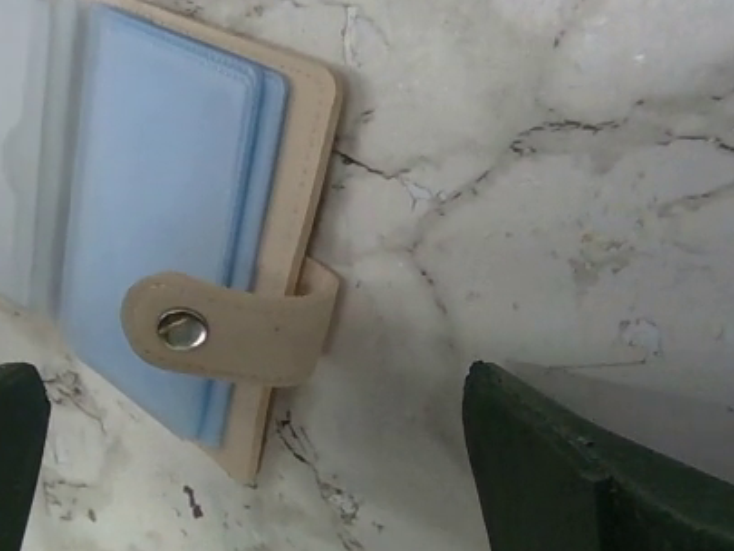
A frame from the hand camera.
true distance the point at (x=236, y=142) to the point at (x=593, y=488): 11.6 centimeters
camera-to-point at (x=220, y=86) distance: 17.7 centimeters
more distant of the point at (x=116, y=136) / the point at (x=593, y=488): The point at (x=116, y=136)
